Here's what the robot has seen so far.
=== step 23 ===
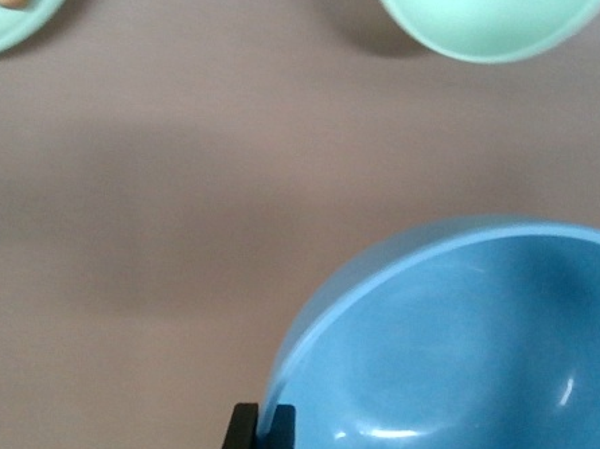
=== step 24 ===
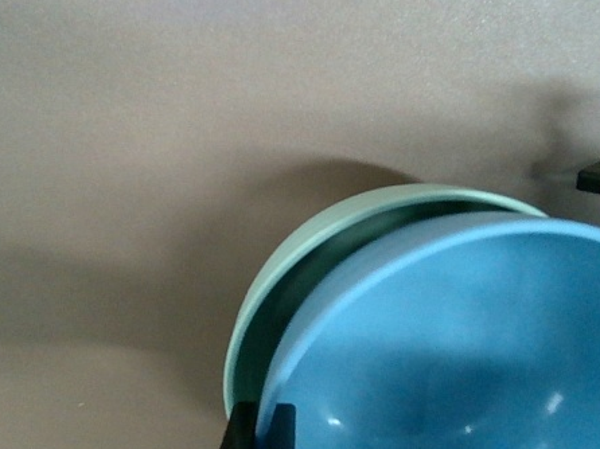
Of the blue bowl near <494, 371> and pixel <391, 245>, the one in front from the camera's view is pixel <391, 245>.
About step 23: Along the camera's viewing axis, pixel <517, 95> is 340 millimeters out.
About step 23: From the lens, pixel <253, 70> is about 324 millimeters away.
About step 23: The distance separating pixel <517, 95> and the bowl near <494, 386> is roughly 217 millimeters.
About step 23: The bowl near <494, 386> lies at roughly 190 millimeters from the camera.
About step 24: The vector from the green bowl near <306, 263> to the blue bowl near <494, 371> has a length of 81 millimeters.
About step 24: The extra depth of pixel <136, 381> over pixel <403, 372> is 37 millimeters.
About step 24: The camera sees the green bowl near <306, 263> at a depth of 175 millimeters.
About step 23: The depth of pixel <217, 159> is 343 millimeters.
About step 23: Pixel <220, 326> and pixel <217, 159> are 128 millimeters apart.
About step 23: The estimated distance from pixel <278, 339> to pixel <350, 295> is 283 millimeters.
